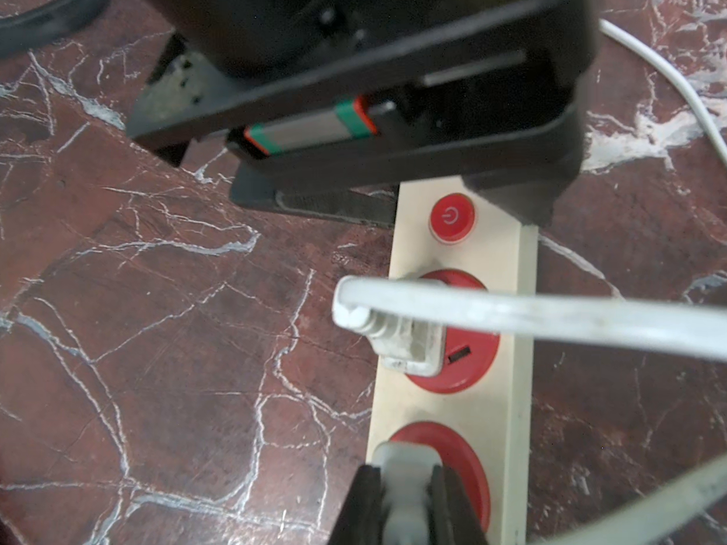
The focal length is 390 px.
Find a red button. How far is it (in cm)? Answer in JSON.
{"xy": [455, 212], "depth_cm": 13.4}
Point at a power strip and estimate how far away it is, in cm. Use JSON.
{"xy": [493, 250], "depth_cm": 12.7}
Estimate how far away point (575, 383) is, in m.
0.149
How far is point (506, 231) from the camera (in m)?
0.126
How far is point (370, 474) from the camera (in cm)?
8.5
